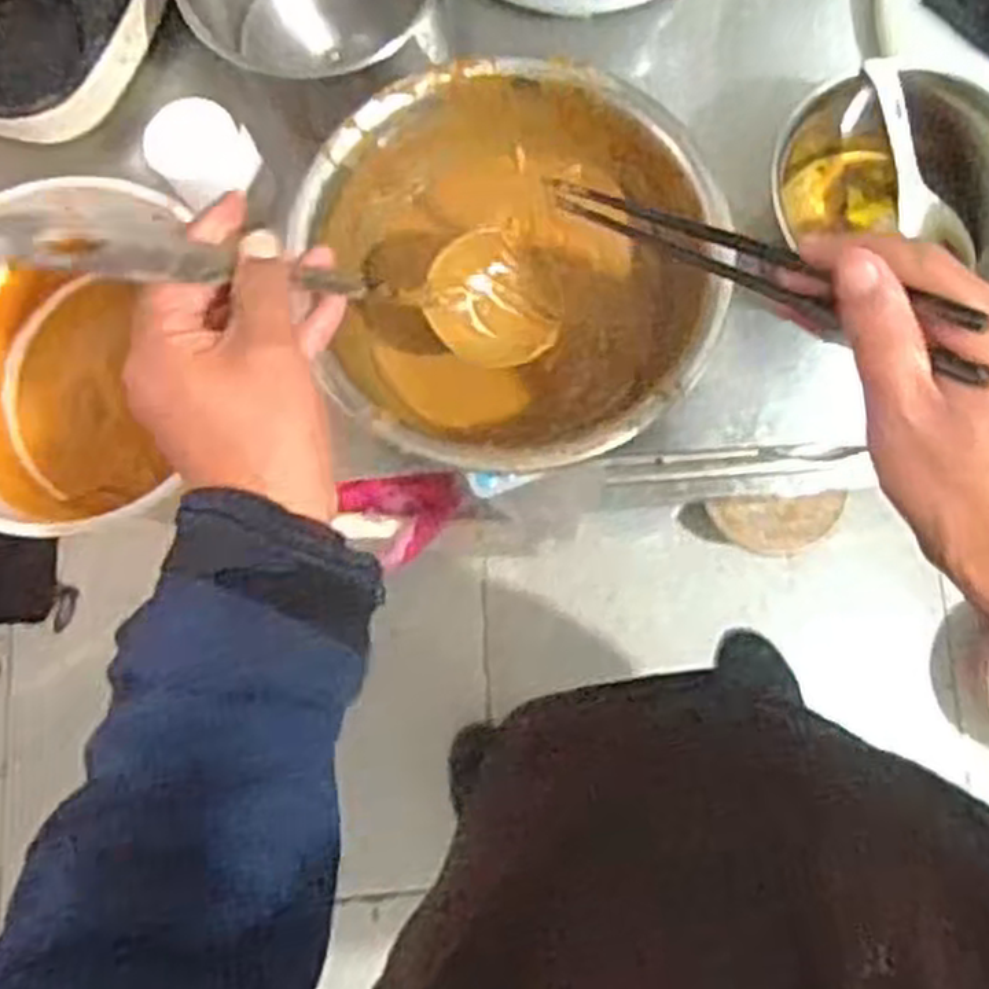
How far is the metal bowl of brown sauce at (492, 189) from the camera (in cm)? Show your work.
Edges: (286, 223), (729, 223)
Actual size ≈ 25.4 cm
Size in pixels = 729 - 286 = 443 px
Focal length ≈ 1080 px
Depth = focal length · actual size / size in pixels = 1080 · 25.4 / 443 = 61.9 cm
